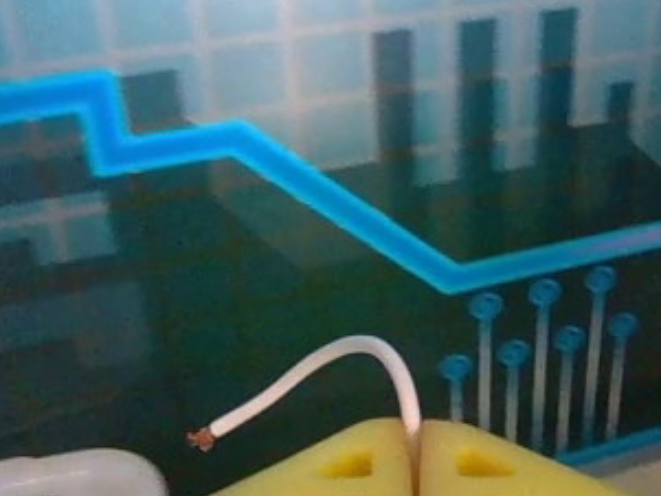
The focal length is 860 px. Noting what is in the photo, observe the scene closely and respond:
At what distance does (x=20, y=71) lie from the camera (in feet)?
1.174

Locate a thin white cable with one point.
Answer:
(354,345)

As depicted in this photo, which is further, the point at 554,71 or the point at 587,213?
the point at 587,213

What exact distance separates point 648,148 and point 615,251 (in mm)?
67

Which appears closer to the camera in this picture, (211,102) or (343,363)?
(211,102)

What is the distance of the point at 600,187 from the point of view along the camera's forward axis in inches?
18.31

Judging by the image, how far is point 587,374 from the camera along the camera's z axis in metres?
0.539

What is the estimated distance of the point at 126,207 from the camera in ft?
1.317

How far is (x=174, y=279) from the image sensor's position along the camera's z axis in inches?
16.85

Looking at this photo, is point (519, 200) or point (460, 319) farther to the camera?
point (460, 319)

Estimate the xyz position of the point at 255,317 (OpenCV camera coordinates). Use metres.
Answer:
(-0.037, 0.034, 0.452)

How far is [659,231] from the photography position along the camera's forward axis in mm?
493

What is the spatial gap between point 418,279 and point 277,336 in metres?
0.080

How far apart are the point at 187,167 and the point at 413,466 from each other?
1.080ft

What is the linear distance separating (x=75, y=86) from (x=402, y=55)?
0.477 ft

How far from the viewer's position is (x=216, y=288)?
0.436 meters

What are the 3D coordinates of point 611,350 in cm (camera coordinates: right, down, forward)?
(17.6, 6.4, 53.4)

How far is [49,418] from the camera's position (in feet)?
1.482
